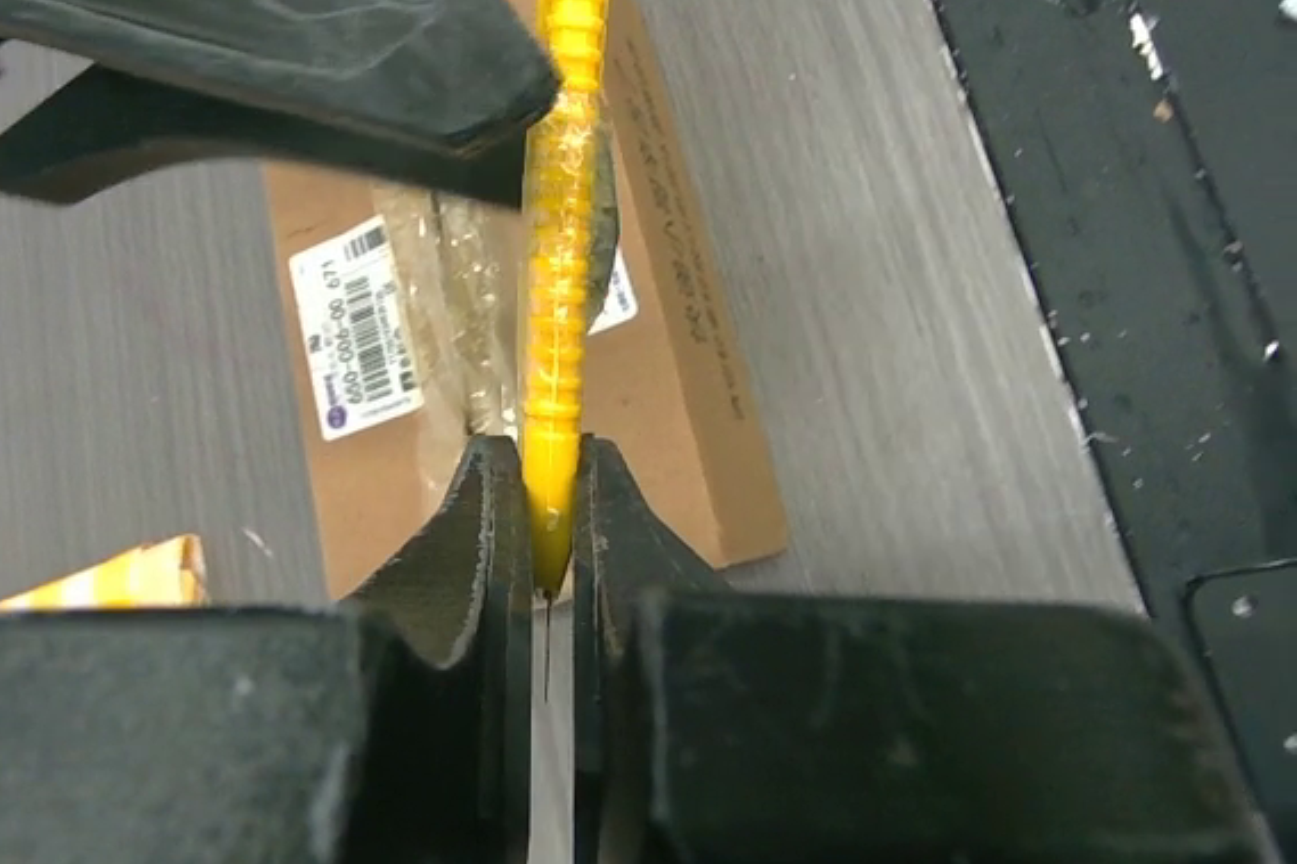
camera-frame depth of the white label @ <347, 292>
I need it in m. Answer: 0.335 m
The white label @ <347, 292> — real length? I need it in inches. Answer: 2.9 in
